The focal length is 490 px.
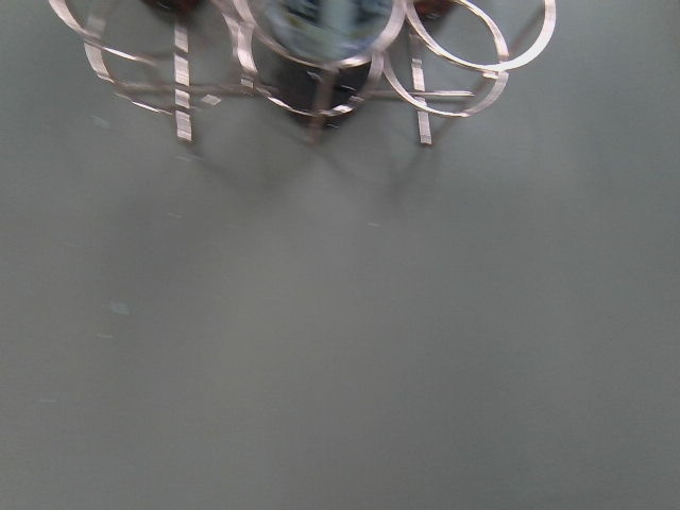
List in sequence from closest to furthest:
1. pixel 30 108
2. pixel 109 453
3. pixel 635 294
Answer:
pixel 109 453
pixel 30 108
pixel 635 294

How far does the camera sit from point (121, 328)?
0.327 m

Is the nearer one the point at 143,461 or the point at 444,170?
the point at 143,461

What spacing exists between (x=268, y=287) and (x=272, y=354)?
46mm

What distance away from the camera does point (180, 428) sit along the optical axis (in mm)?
323

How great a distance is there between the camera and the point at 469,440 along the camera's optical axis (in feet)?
1.148

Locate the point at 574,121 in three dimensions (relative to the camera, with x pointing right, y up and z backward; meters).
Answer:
(0.189, 0.110, -0.400)

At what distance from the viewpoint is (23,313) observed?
1.047ft

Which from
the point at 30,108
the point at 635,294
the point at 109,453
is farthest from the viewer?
the point at 635,294

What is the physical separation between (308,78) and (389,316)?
0.186 m

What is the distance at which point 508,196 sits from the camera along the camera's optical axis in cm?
38.1

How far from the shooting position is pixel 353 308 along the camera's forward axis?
35.1 centimetres

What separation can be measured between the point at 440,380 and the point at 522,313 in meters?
0.081

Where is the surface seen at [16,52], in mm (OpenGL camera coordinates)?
(-225, 143, -341)

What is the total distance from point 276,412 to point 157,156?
0.640 feet

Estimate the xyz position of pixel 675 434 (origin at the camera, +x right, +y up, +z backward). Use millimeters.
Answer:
(254, -134, -373)

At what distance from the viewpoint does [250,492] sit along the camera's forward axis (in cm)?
32.4

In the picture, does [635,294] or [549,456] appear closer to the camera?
[549,456]

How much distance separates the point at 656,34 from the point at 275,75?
13.09 inches

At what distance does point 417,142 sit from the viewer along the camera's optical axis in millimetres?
377

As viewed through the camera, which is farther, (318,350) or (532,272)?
(532,272)

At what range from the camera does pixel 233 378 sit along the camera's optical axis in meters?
0.332

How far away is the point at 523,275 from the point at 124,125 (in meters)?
0.309
